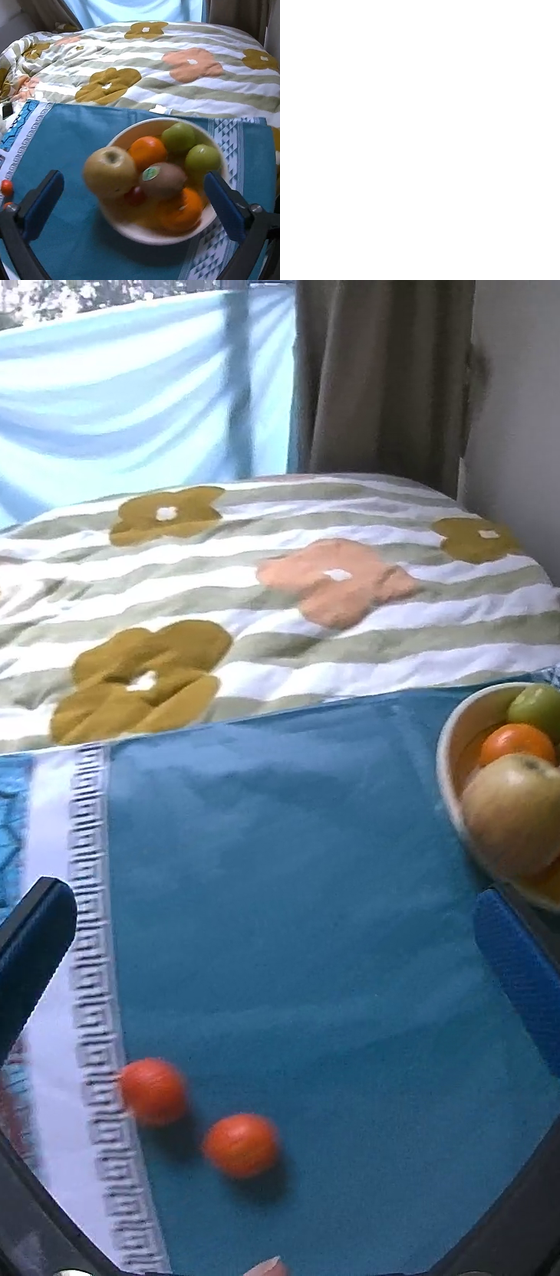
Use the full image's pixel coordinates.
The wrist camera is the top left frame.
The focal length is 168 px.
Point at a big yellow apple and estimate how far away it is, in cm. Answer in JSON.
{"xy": [110, 173], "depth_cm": 19.2}
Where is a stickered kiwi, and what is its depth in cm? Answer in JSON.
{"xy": [163, 180], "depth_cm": 18.5}
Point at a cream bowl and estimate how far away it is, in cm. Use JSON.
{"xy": [159, 236], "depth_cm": 18.5}
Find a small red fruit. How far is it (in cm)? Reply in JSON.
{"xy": [134, 196], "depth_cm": 22.2}
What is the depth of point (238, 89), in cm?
56.5
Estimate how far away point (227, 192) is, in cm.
8.1
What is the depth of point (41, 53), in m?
1.04
